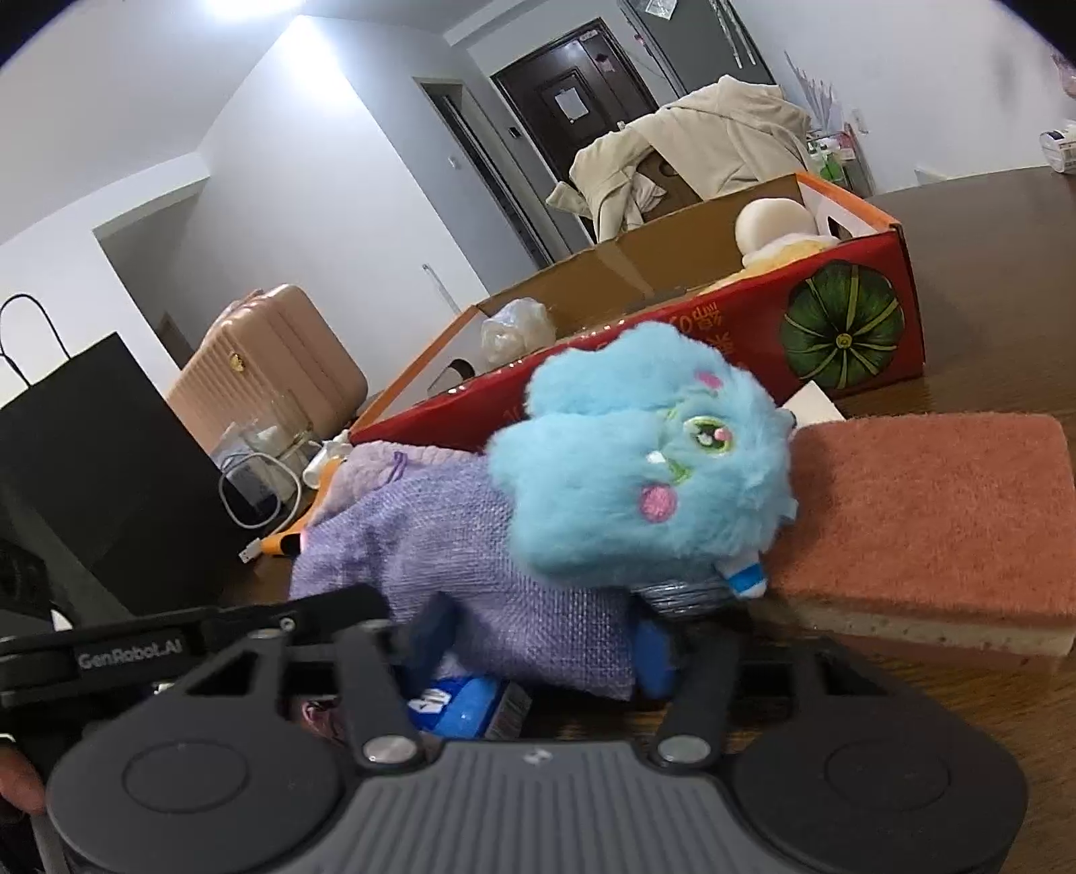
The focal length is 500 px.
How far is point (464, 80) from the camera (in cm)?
306.0
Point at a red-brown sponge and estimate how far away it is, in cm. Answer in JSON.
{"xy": [947, 517], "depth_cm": 9.5}
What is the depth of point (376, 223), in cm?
250.4
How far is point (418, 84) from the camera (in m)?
2.516
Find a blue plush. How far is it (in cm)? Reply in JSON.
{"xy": [644, 468], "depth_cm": 11.4}
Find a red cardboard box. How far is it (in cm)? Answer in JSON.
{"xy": [771, 323], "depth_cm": 18.5}
